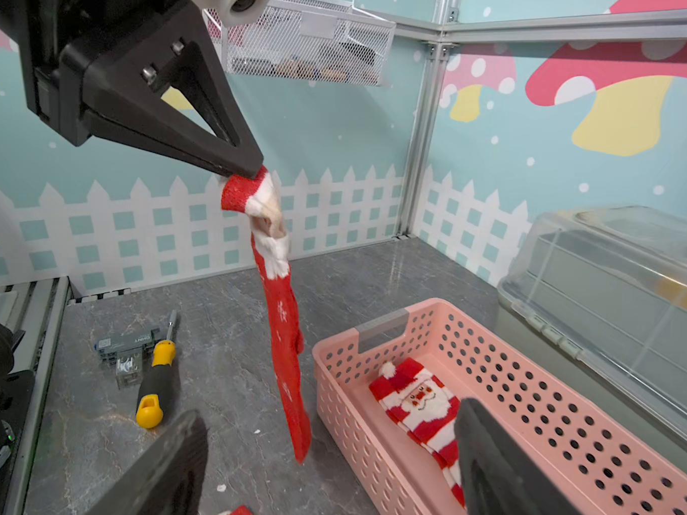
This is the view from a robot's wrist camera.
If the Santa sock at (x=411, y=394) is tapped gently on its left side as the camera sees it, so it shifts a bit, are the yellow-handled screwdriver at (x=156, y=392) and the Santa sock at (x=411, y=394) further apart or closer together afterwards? Further apart
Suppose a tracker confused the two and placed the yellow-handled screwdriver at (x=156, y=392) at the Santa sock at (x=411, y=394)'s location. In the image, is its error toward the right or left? Right
